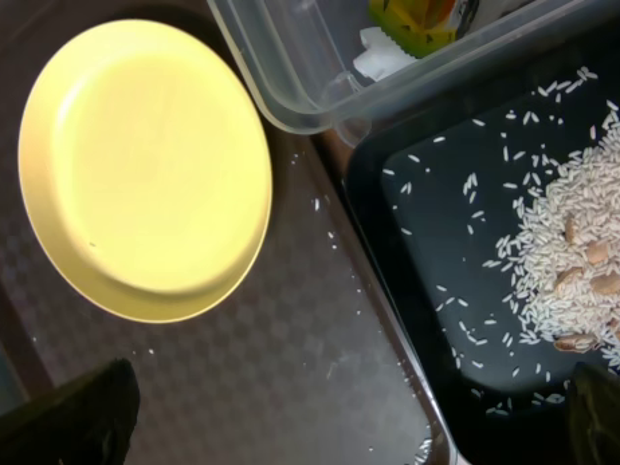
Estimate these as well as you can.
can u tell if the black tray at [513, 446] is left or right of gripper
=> Right.
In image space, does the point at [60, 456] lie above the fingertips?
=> No.
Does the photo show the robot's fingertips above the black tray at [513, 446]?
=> Yes.
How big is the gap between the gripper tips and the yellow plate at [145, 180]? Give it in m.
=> 0.245m.
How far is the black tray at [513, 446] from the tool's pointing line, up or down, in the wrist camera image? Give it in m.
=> 0.139m down.
